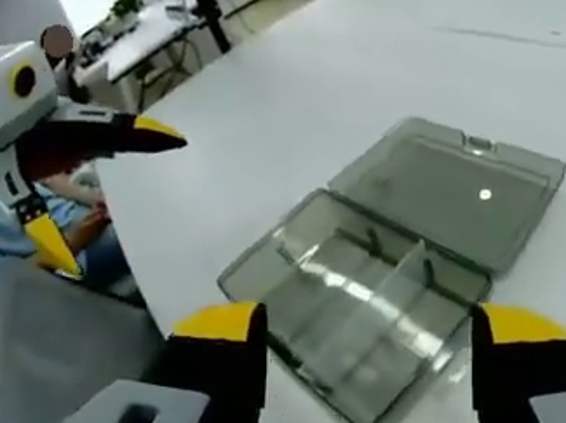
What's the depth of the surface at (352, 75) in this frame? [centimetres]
Depth: 49.7 centimetres.
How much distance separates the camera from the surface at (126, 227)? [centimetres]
The surface at (126, 227) sits about 47.7 centimetres away.
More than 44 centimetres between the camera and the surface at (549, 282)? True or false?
false
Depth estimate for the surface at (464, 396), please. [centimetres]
That's 18.5 centimetres.
